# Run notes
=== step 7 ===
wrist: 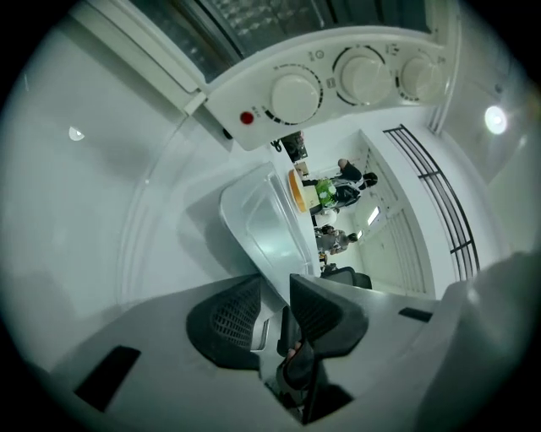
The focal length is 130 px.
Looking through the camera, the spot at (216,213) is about 0.11 m away.
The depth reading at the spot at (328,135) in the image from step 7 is 2.64 m.
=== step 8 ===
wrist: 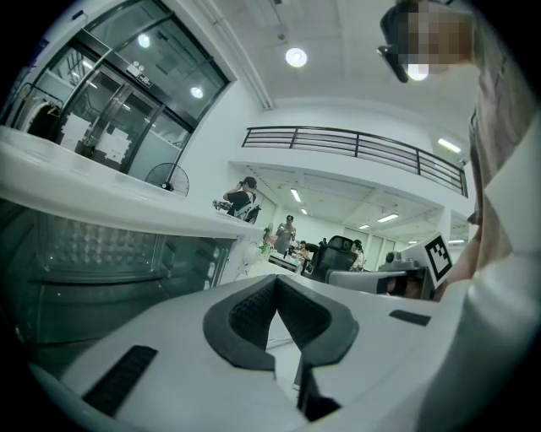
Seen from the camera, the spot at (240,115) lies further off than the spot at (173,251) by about 2.85 m.
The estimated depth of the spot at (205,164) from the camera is 2.74 m.
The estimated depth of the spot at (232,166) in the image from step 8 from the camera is 3.54 m.
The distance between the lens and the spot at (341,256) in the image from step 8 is 1.38 m.
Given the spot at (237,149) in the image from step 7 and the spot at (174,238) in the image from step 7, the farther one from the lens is the spot at (237,149) in the image from step 7.
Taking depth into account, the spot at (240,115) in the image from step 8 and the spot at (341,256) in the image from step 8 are 4.22 m apart.
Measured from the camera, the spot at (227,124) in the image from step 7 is 0.10 m away.
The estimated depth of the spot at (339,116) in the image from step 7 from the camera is 0.10 m.
